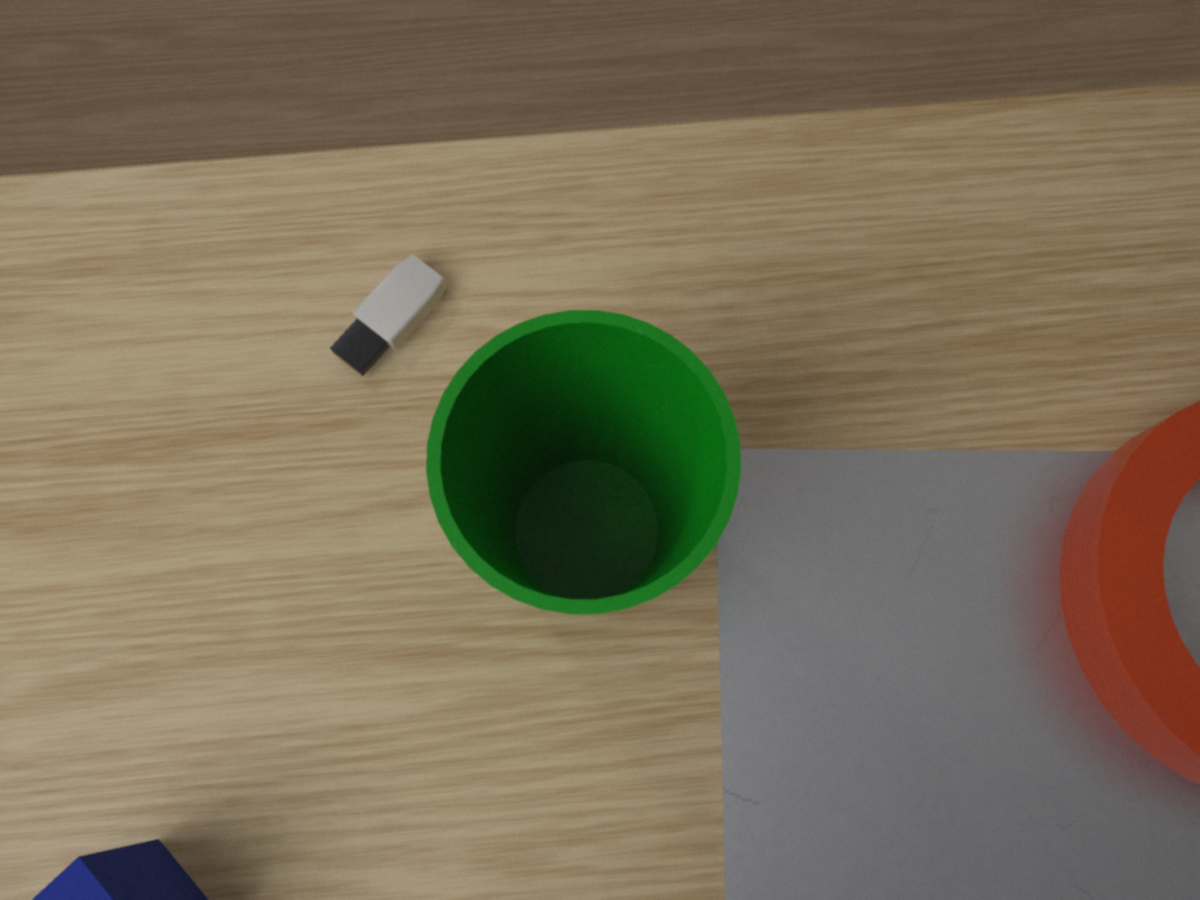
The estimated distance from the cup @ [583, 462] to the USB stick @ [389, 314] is 0.072 m.
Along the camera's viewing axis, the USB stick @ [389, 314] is 0.315 m out.
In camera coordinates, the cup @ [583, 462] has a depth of 0.308 m.
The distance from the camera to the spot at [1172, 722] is 0.270 m.
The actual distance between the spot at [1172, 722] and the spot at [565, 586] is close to 0.158 m.
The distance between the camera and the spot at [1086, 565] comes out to 0.287 m.
